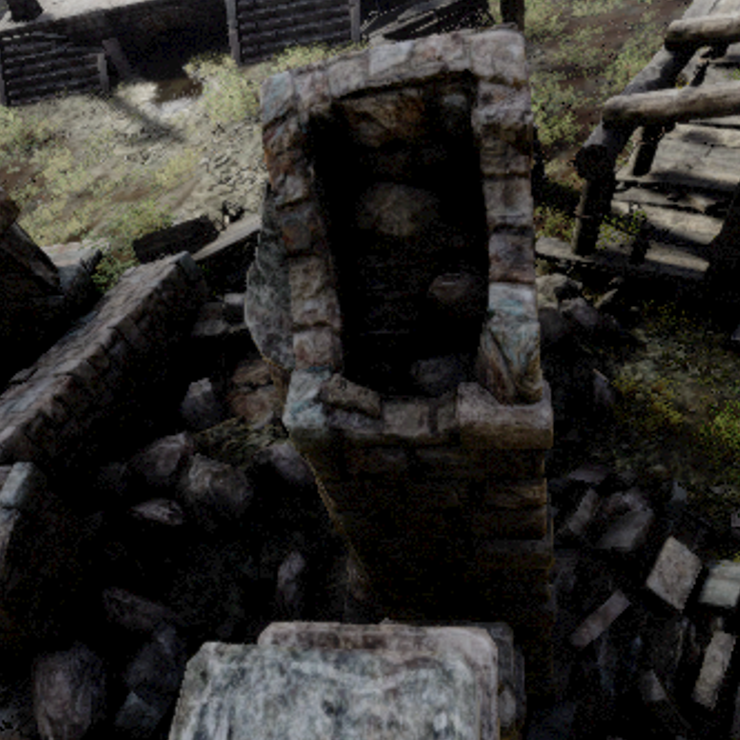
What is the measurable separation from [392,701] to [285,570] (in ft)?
19.9

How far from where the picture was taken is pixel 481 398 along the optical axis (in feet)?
11.5

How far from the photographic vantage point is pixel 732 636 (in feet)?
23.0

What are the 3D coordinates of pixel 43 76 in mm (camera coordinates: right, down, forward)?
(-10257, -9020, 23566)

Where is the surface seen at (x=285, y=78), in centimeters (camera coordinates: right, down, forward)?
(-42, -142, 372)

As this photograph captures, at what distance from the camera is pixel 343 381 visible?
12.2ft

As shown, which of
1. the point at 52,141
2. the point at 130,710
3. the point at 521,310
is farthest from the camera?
the point at 52,141

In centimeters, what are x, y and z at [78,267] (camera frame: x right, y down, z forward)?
(-437, -146, 1094)

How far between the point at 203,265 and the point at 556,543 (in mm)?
10337

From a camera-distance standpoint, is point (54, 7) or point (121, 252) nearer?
point (121, 252)

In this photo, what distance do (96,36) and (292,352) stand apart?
77.0 ft

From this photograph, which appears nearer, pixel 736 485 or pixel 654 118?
pixel 736 485

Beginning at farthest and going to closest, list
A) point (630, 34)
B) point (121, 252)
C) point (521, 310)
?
1. point (630, 34)
2. point (121, 252)
3. point (521, 310)

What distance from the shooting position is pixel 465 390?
3.55 meters

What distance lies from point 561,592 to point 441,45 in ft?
19.6

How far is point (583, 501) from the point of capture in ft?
27.8

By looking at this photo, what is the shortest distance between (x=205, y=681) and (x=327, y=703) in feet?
1.29

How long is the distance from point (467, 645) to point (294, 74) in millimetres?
2838

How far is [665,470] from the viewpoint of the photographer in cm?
938

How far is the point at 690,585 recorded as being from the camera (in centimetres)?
751

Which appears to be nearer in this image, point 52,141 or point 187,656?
point 187,656

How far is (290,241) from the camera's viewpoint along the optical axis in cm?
390

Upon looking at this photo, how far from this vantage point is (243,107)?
66.2 feet
